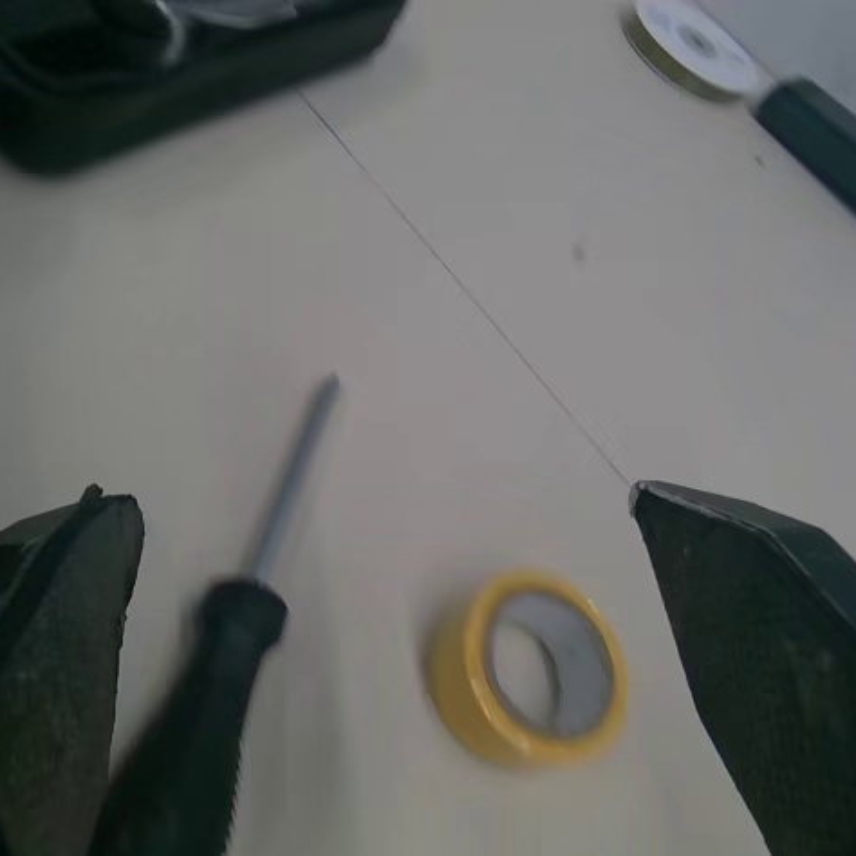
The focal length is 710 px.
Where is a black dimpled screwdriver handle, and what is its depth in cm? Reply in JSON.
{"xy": [168, 811], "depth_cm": 12.9}
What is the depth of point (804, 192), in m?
0.457
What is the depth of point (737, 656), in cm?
7.4
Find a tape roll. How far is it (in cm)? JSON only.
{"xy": [539, 604], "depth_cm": 18.4}
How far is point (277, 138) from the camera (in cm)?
27.4
